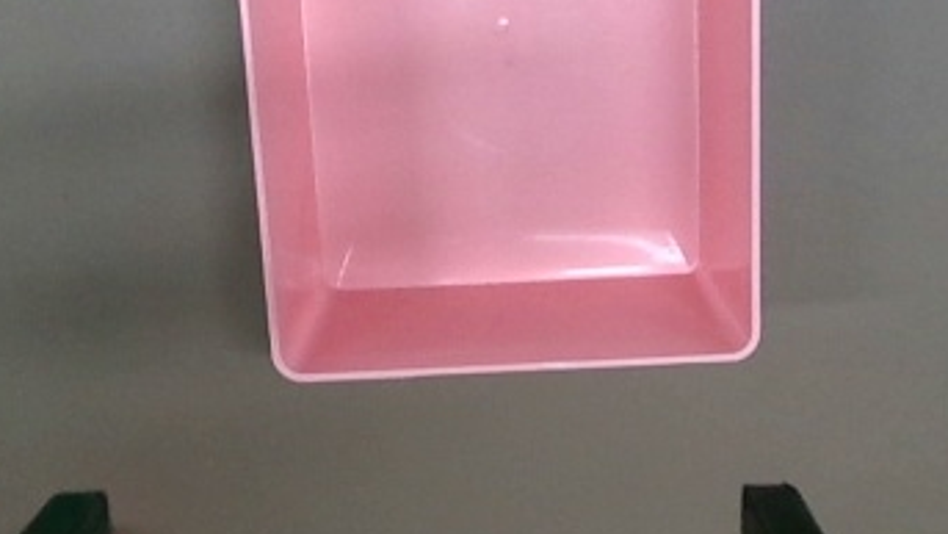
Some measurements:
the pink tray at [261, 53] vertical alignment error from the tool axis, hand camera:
0.046 m up
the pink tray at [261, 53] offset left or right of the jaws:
0.101 m left
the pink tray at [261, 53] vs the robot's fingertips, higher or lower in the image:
higher
